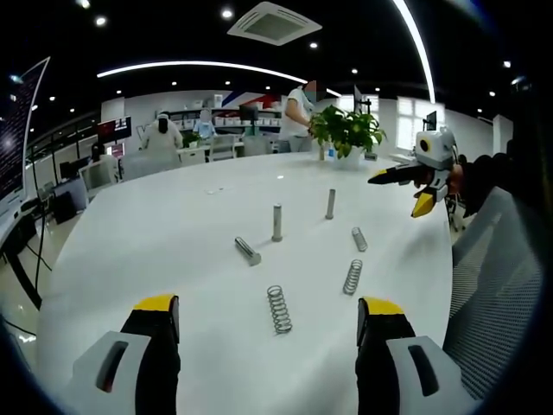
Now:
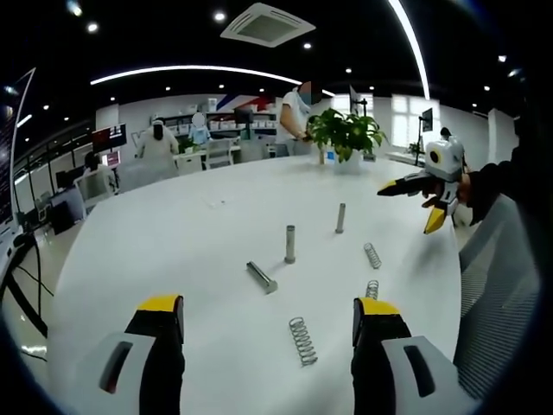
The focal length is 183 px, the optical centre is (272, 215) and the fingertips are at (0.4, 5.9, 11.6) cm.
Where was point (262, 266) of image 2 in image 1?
[249, 242]
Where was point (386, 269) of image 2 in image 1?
[373, 252]
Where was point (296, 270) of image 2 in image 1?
[283, 247]
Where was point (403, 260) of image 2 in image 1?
[391, 245]
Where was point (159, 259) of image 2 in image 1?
[154, 238]
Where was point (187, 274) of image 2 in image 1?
[178, 250]
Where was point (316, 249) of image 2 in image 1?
[305, 232]
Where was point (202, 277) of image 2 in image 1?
[192, 252]
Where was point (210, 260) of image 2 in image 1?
[201, 238]
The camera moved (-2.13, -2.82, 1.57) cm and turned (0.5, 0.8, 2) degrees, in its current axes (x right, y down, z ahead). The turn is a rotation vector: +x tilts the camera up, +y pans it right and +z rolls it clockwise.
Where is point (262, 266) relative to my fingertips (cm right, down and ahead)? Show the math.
Match in image 1: (249, 242)
Lens distortion: small
Corrected for the turn = (249, 242) rotated by (-0.5, -0.8, -2) degrees = (247, 245)
Disparity in y = 245 - 266 = -21 px
Pixels from centre = 245 - 215 = 30 px
Depth = (focal length × move down - pixels from centre × move ahead) / disparity = (183 × (-2.82) - 30 × 1.57) / (-21) = (-516.06 - 47.1) / (-21) = -563.16 / (-21) = 26.8 cm
Right of the camera = (x - centre x) × depth / focal length = (262 - 272) × 26.8 / 183 = -1.5 cm
Down from the camera = (y - centre y) × depth / focal length = (266 - 215) × 26.8 / 183 = 7.5 cm
Offset = (right, down, depth) - fingertips = (-1.5, 7.5, 26.8) - (0.4, 5.9, 11.6) = (-1.9, 1.6, 15.2) cm
Between the fingers? no
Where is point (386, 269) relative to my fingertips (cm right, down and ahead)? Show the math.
Match in image 1: (373, 252)
Lens distortion: too large to triangulate
Estimated depth ≈ 22.9 cm
Right of the camera ≈ 17.3 cm
Down from the camera ≈ 8.2 cm
Offset = (right, down, depth) - fingertips = (17.3, 8.2, 22.9) - (0.4, 5.9, 11.6) = (16.9, 2.3, 11.3) cm
Between the fingers? no
